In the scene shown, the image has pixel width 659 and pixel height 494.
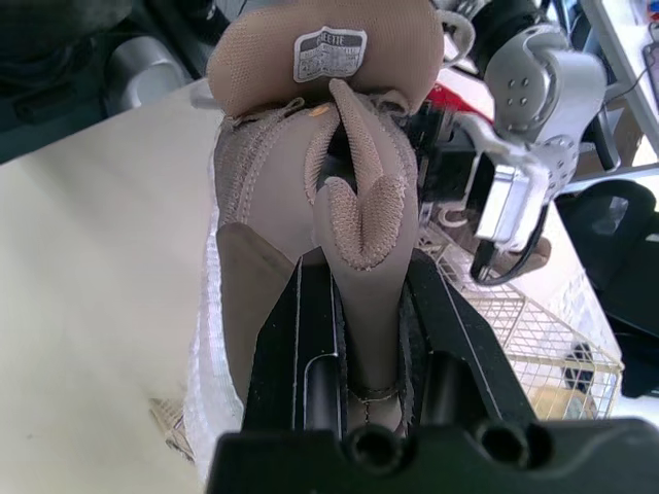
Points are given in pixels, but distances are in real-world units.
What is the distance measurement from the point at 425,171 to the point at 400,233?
16.2 centimetres

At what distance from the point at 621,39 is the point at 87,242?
3.956 feet

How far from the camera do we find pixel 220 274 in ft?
0.36

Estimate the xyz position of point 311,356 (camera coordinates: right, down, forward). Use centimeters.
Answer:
(-0.3, 1.7, 6.3)

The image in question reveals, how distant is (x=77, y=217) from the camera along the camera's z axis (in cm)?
31.9

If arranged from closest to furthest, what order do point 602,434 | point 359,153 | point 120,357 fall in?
point 602,434 < point 359,153 < point 120,357

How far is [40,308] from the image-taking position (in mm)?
302

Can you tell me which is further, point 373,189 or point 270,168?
point 270,168

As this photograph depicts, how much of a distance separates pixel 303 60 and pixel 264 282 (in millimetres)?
76

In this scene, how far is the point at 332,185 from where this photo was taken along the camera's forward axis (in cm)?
8.4

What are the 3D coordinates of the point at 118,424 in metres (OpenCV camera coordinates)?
(-0.168, 0.144, 0.322)

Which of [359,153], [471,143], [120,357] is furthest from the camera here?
[120,357]

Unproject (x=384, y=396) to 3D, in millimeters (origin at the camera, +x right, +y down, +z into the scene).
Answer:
(11, 30, 80)

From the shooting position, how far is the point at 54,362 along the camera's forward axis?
0.30 m

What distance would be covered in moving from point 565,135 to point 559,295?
1.377ft

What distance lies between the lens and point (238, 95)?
13.0 cm

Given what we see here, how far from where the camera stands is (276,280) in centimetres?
9.5

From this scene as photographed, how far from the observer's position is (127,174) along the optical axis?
1.121ft

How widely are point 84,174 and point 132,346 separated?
146mm

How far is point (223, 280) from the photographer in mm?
108

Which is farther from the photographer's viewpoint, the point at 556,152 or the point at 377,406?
the point at 556,152

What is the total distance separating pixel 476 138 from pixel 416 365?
0.656ft

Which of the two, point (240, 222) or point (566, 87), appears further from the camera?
point (566, 87)
